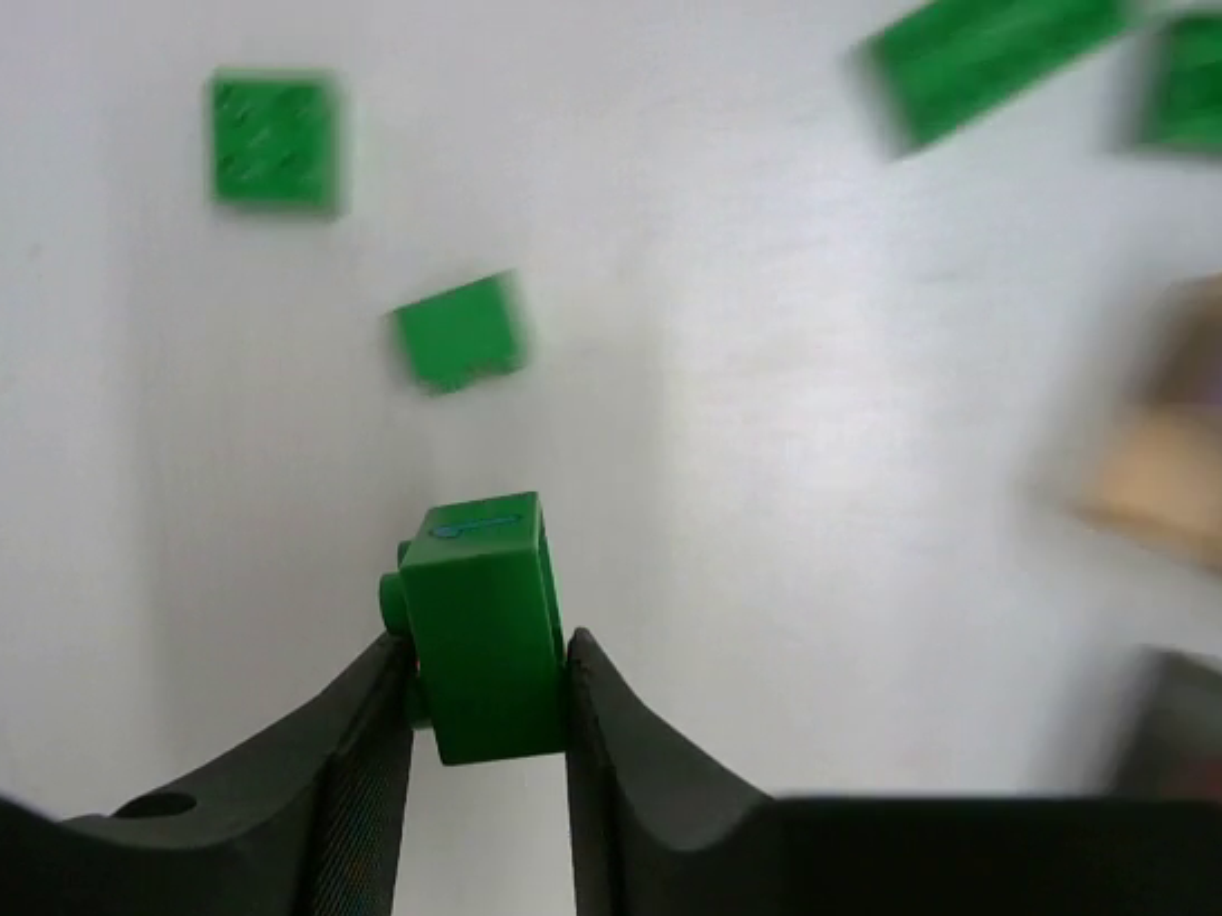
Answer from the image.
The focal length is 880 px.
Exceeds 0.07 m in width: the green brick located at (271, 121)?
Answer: nope
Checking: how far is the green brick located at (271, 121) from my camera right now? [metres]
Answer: 0.224 m
